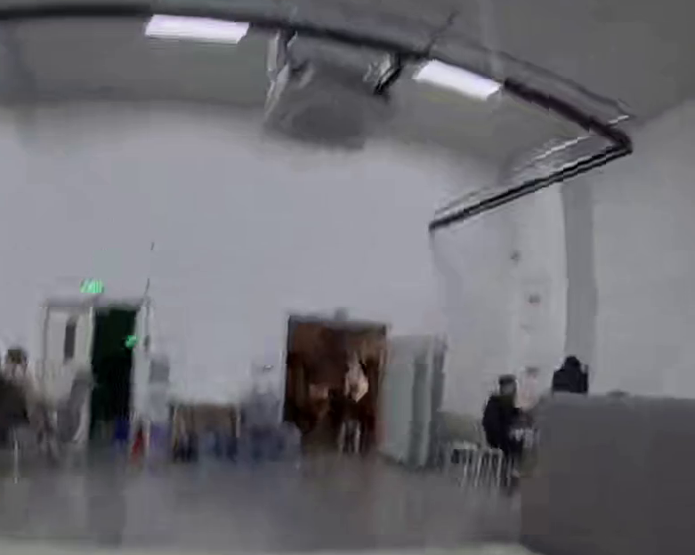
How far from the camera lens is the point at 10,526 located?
245.8 cm

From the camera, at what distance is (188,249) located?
23.343ft

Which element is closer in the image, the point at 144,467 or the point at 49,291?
the point at 144,467

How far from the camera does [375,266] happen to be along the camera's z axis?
320.88 inches

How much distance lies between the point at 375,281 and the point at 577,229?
3.589m

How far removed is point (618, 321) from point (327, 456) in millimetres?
5179

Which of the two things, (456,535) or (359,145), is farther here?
(359,145)

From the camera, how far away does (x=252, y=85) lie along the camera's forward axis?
23.791ft

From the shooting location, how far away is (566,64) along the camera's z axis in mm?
6227

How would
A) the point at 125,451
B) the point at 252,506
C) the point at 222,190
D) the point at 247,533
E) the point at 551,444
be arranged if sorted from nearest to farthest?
the point at 551,444, the point at 247,533, the point at 252,506, the point at 125,451, the point at 222,190

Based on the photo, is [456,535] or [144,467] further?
[144,467]

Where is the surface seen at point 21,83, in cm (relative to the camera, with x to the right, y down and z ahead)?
(-415.4, -301.0, 583.7)

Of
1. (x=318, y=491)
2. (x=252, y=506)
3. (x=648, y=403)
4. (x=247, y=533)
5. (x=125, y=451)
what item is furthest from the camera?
(x=125, y=451)

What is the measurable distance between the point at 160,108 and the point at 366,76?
4387mm

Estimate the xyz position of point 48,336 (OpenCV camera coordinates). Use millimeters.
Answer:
(-4075, 660, 6117)

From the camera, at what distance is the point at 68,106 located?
22.548ft

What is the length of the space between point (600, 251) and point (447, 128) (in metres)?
3.182

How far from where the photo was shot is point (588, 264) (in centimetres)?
822.5

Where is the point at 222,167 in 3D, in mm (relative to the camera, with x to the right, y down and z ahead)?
(-1791, -1716, 7549)

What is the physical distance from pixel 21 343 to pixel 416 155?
22.850 ft

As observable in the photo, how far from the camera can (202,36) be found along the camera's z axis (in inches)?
238.95

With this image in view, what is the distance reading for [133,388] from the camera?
251.59 inches

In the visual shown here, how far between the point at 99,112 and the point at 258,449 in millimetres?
5577
